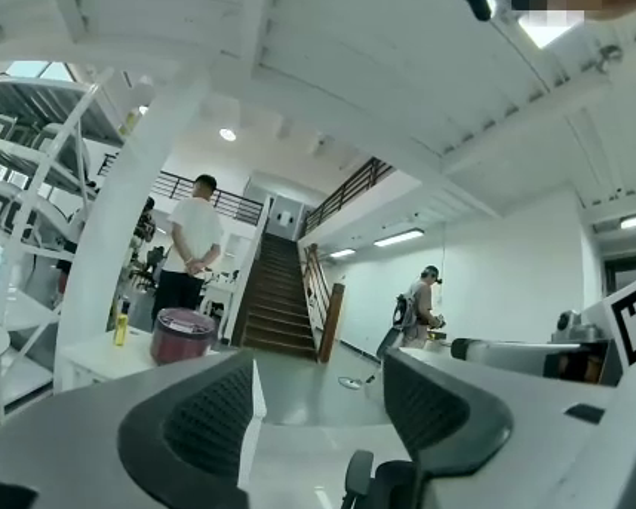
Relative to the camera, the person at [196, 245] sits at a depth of 1.75 meters.
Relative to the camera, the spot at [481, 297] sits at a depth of 2.47 meters.
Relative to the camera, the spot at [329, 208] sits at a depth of 5.74 meters.
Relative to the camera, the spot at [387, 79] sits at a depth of 1.41 meters.
